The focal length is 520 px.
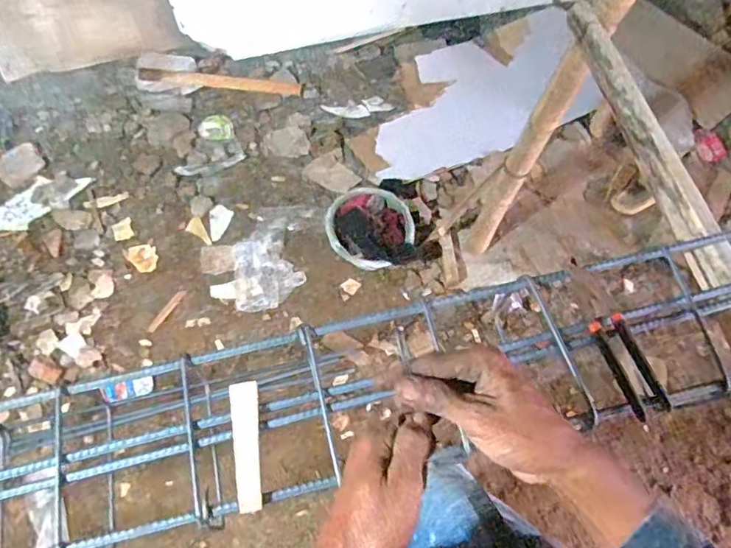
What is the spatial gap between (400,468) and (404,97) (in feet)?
5.83

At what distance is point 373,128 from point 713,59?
1.19 m

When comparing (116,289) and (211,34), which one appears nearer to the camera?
(116,289)

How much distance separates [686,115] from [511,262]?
0.92m

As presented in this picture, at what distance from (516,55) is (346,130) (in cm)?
78.0

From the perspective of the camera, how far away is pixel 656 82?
1.96 meters

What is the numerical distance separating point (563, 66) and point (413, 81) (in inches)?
40.64

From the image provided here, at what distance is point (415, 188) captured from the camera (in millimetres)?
1718

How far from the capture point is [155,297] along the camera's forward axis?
1.55 meters

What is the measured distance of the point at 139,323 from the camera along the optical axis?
1.51 m

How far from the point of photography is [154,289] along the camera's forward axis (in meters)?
1.56

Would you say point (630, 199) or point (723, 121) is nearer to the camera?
point (630, 199)

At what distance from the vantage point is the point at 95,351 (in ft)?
4.76

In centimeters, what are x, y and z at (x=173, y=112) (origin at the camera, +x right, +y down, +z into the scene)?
(-68.8, -58.0, 188.1)

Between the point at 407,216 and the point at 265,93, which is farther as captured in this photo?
the point at 265,93

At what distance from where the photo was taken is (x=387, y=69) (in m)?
2.00

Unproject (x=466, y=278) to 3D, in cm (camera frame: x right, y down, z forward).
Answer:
(31.8, 1.3, 164.7)

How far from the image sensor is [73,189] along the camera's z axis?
169.8cm

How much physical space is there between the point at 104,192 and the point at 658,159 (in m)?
1.58

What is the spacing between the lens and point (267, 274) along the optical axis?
1592 mm

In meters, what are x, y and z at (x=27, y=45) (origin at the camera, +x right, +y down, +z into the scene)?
(-1.126, -0.762, 1.748)
